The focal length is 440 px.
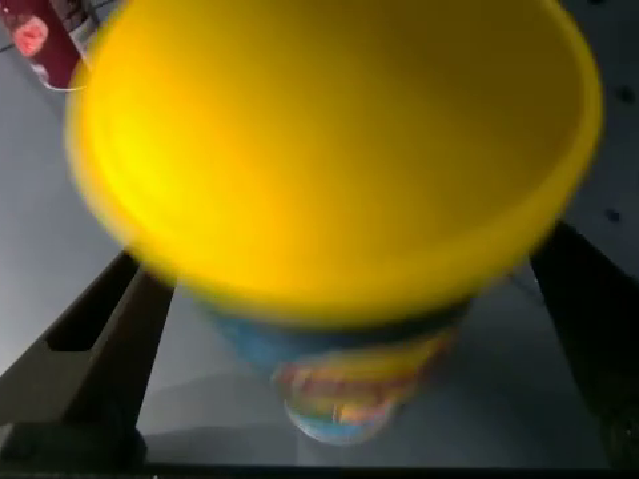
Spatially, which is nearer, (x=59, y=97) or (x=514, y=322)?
(x=514, y=322)

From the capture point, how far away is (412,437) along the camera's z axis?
0.220m

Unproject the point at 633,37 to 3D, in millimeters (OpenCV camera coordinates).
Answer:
(110, -71, 154)

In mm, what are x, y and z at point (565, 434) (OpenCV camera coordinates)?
(123, 98, 219)

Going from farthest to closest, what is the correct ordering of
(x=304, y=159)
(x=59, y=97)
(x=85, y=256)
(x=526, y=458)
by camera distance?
(x=59, y=97) > (x=85, y=256) > (x=526, y=458) > (x=304, y=159)

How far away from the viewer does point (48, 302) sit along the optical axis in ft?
0.880

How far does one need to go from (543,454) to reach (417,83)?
223 mm

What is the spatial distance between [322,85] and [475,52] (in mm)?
22

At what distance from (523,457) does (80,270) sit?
0.277m

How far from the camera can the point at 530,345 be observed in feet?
0.796

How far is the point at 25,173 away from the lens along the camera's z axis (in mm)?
325

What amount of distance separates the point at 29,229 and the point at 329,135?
1.032 ft

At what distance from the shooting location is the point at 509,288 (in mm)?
259

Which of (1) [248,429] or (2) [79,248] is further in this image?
(2) [79,248]

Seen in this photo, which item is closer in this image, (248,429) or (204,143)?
(204,143)

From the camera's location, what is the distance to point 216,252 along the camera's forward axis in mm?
52

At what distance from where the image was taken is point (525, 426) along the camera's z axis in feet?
0.726

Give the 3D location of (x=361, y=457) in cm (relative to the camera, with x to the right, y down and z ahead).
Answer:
(2.0, 10.9, 21.7)

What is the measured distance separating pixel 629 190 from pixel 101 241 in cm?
29.7

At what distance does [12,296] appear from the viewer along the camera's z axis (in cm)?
27.2

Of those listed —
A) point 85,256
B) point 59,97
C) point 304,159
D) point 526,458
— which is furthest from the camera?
point 59,97

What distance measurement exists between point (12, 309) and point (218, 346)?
0.134m

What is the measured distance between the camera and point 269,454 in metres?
0.218
